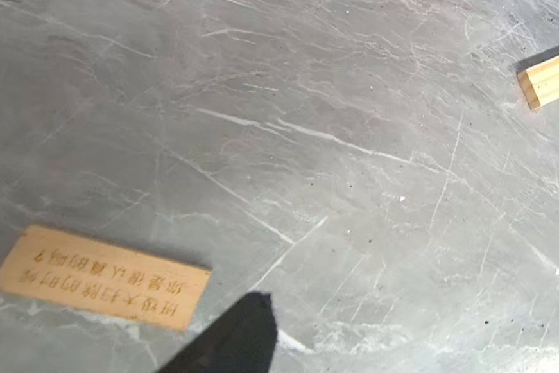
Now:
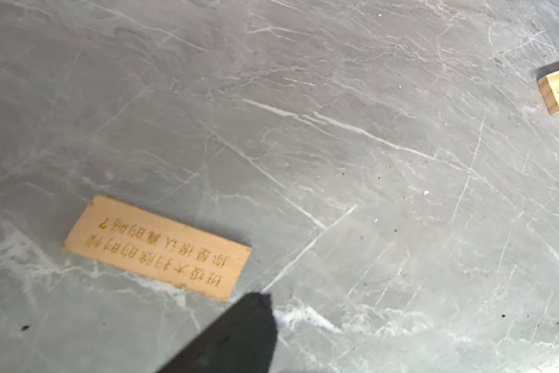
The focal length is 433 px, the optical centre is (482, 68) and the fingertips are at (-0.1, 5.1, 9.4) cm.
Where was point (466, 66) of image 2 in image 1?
[441, 63]
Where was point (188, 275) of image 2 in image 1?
[139, 306]
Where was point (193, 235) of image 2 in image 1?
[144, 262]
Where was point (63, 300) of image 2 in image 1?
out of view
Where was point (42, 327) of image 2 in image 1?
out of view
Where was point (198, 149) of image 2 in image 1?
[149, 166]
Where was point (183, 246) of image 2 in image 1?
[132, 274]
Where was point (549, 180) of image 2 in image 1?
[531, 178]
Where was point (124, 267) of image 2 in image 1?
[65, 302]
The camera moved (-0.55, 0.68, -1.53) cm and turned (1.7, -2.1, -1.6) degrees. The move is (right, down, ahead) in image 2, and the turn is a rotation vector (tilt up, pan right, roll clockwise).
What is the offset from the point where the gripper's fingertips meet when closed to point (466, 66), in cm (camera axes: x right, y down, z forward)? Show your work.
Match in image 1: (441, 63)
Lens distortion: small
Without the rotation = (441, 63) rotated by (-1.7, 2.1, 1.6) degrees = (457, 75)
Disparity in x = 457 - 466 = -9 px, too small to triangulate
Depth ~ 33.3 cm
Right of the camera = (x - centre x) * depth / focal length = (466 - 482) * 33.3 / 433 = -1.2 cm
Down from the camera = (y - centre y) * depth / focal length = (66 - 68) * 33.3 / 433 = -0.2 cm
From the fingertips = (right, down, depth) - fingertips = (-1.2, -0.2, 33.3) - (-0.1, 5.1, 9.4) = (-1.1, -5.3, 23.9) cm
Would closing now pinch that exact spot? no
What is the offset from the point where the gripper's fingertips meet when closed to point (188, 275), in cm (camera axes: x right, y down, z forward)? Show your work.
Match in image 1: (139, 306)
Lens distortion: small
Without the rotation = (139, 306) rotated by (-1.7, 2.1, 1.6) degrees = (152, 307)
Disparity in x = 152 - 188 = -36 px
Pixels from centre = 152 - 482 = -330 px
Depth = (focal length * move right - pixels from centre * move ahead) / disparity = (433 * (-0.55) - (-330) * (-1.53)) / (-36) = (-238.15 - 504.9) / (-36) = -743.05 / (-36) = 20.6 cm
Right of the camera ~ -14.0 cm
Down from the camera ~ 9.2 cm
From the fingertips = (right, down, depth) - fingertips = (-14.0, 9.2, 20.6) - (-0.1, 5.1, 9.4) = (-13.9, 4.1, 11.2) cm
Would closing now pinch that exact spot? no
